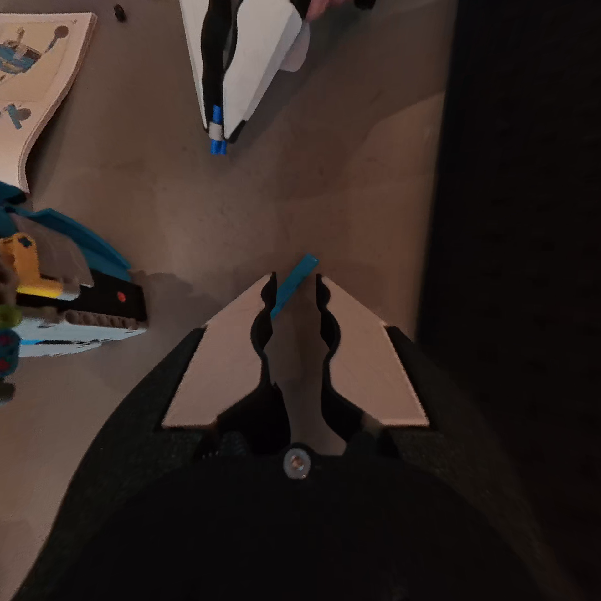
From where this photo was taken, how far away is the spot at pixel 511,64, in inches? Depth: 6.2 in.
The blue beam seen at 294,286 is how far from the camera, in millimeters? 160 mm.
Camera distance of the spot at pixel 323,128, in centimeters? It's about 18.5 cm away.
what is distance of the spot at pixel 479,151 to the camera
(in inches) 5.9 in, roughly.
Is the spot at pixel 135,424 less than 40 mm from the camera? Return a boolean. false
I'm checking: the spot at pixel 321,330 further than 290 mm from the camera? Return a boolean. false
